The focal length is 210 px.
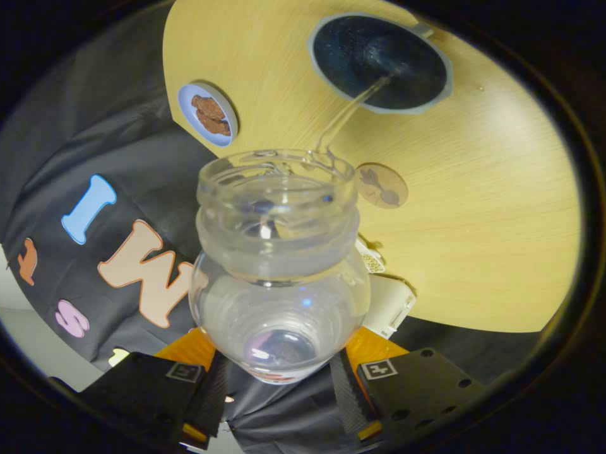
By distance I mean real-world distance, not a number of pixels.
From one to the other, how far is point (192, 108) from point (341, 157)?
0.363 m

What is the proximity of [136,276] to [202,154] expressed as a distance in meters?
0.566

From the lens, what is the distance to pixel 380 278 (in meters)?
0.479

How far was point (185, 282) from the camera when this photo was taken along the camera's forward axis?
0.609 m

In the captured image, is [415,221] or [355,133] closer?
[355,133]

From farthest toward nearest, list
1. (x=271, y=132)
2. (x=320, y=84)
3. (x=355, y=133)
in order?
(x=271, y=132) > (x=355, y=133) > (x=320, y=84)

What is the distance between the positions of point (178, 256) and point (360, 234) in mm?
582

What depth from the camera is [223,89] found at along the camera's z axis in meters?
0.289

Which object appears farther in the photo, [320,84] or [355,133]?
[355,133]

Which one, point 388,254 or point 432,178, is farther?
point 388,254

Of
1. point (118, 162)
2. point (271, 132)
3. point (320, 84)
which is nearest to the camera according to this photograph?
point (320, 84)

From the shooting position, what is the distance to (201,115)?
1.169ft

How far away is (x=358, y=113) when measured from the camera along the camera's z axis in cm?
20.6

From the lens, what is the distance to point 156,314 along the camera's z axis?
54.3cm

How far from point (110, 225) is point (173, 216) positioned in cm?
27.2

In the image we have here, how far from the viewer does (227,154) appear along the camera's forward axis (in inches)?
20.63

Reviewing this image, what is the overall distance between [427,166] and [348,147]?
0.118 meters

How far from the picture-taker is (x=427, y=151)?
18.4cm

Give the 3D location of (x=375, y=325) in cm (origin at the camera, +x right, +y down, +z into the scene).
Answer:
(16.2, 24.0, 38.0)

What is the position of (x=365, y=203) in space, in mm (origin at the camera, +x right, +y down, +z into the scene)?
(112, -49, 355)

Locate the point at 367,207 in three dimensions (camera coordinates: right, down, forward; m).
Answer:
(0.117, -0.041, 0.359)

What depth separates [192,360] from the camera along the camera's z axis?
0.214ft

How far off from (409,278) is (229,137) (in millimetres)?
563
